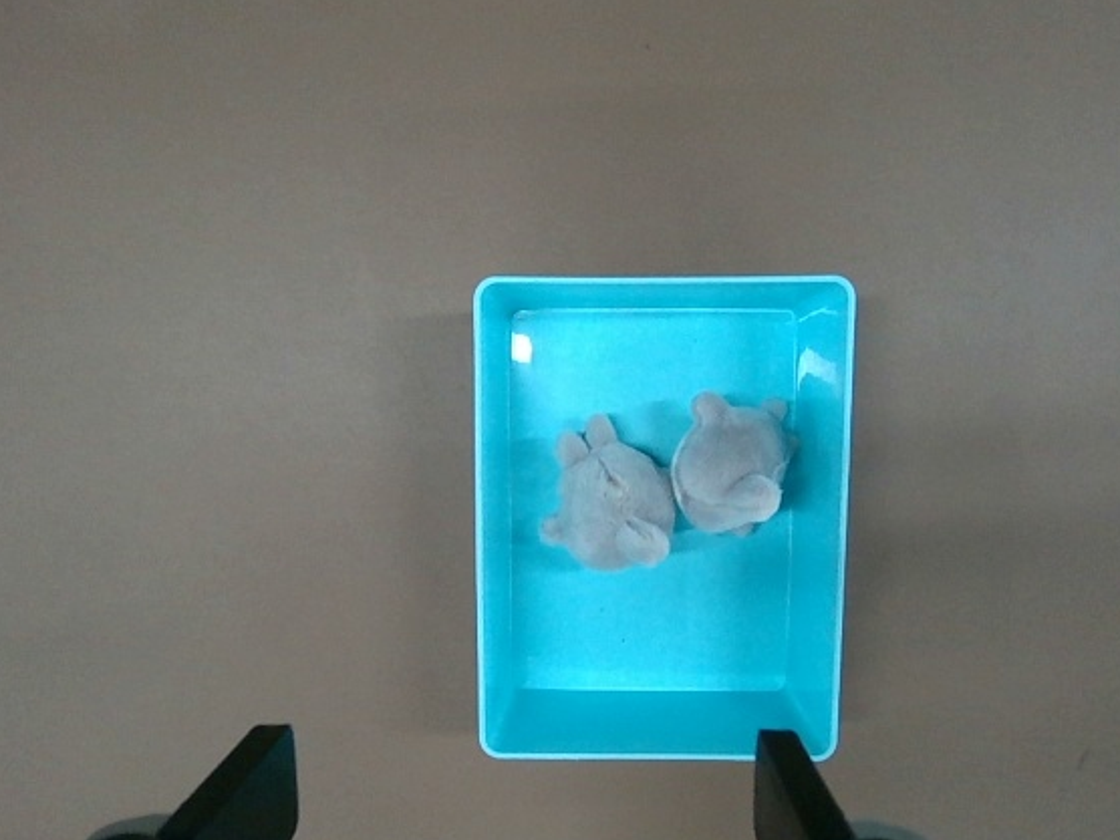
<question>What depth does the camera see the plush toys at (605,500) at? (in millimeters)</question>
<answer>543</answer>
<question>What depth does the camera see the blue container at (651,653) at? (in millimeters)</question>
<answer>627</answer>
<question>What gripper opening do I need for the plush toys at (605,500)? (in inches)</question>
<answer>3.4</answer>
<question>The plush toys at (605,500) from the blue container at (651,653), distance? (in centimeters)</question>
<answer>15.6</answer>
